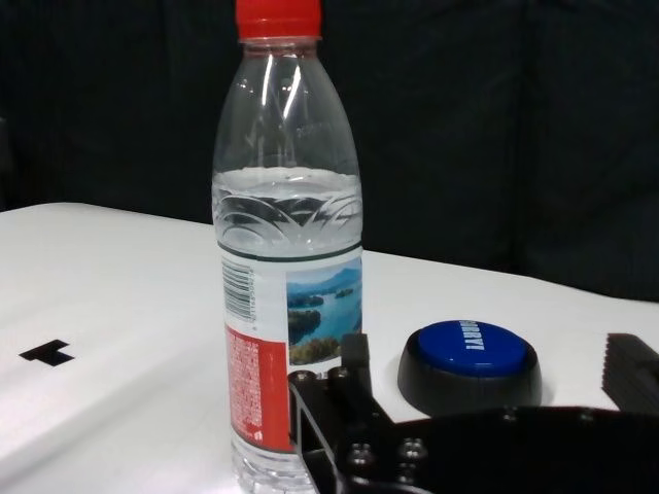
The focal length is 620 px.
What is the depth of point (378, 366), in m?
0.424
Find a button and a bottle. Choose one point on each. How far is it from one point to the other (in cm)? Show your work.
Button: at (471, 362), depth ≈ 35.5 cm
Bottle: at (286, 258), depth ≈ 24.2 cm
Difference across the image ≈ 11.2 cm
Depth difference = 35.5 - 24.2 = 11.3 cm
Straight-line distance = √(difference across the image² + depth difference²) = √(11.2² + 11.3²) = 15.9 cm
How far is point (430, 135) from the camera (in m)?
0.601
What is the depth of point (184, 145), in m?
0.723
